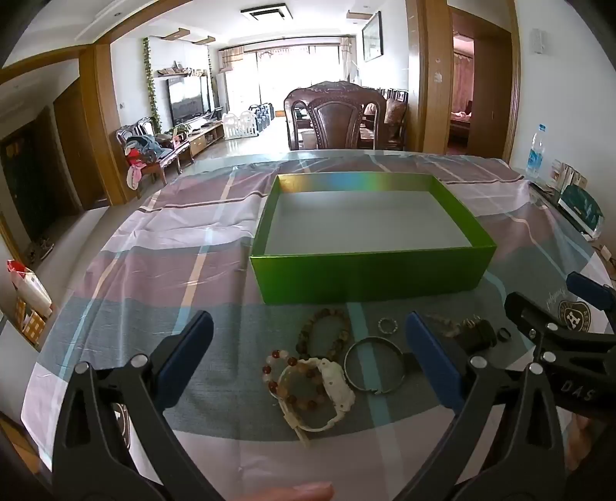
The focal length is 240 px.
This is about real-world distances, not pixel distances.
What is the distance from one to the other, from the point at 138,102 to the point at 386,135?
11.474 feet

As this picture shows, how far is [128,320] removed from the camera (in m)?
0.234

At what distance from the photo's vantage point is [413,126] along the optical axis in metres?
2.004

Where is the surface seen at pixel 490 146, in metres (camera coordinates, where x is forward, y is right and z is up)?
(2.156, 2.312, 1.250)

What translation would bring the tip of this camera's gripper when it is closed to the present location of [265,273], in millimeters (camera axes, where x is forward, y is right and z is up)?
(101, -42, 6)

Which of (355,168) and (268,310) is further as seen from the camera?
(355,168)

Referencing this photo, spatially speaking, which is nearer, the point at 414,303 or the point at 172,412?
the point at 172,412

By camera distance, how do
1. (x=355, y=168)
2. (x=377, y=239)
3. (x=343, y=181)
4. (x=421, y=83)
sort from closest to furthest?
(x=377, y=239)
(x=343, y=181)
(x=355, y=168)
(x=421, y=83)

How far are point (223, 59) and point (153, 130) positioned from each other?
310.0 centimetres

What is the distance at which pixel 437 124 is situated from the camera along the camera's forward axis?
1796mm

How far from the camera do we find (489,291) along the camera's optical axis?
0.246 m

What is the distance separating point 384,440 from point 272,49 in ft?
20.649

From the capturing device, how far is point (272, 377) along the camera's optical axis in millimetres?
193

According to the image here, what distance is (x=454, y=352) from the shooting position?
69 mm

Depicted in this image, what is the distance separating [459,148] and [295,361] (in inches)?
176.65

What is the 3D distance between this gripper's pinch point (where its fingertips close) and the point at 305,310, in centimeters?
13.2

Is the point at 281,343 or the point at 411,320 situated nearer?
the point at 411,320

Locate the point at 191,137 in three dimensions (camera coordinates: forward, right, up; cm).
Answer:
(332.1, -194.6, 179.5)

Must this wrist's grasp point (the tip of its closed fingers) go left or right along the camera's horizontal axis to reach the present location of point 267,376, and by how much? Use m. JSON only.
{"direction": "left", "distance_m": 0.035}

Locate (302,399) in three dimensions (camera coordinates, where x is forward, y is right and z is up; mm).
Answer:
(177, -5, -136)

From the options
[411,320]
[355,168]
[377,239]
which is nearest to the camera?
[411,320]

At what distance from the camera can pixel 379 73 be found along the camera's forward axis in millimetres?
2964

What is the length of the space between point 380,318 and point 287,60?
6005 millimetres

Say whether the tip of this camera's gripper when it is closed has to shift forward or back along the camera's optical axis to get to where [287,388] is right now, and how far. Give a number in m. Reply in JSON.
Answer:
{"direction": "forward", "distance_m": 0.040}

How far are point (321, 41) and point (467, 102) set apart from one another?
12.564 feet

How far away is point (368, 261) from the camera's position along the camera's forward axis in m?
0.220

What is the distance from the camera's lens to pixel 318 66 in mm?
4389
